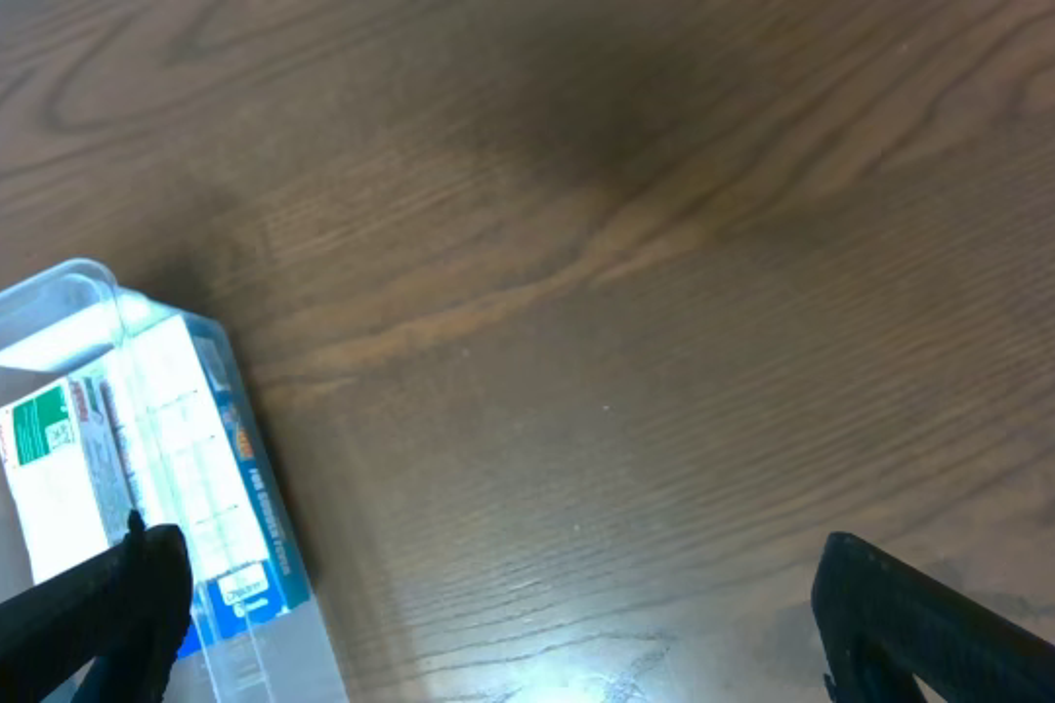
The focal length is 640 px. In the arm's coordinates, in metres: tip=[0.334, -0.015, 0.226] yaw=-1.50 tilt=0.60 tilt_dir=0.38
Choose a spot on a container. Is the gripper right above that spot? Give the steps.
Container: at (51, 323)
Spot straight below the gripper: (596, 480)
Gap right in the image ≈ -0.253 m
Gap up in the image ≈ 0.075 m
Image right, in the arm's axes = (cos(yaw), sin(yaw)) = (cos(-1.50), sin(-1.50)) = (0.071, -0.997)
Image up, in the arm's axes = (-sin(yaw), cos(yaw)) = (0.997, 0.071)
Move = gap right · image right + gap up · image up = -0.253 · (0.071, -0.997) + 0.075 · (0.997, 0.071) = (0.057, 0.258) m
Goal = tip + move = (0.334, -0.015) + (0.057, 0.258) = (0.391, 0.243) m
Length of the move = √(0.057² + 0.258²) = 0.264 m
Lined up (within 0.02 m)? 0.264 ≥ 0.02, so no
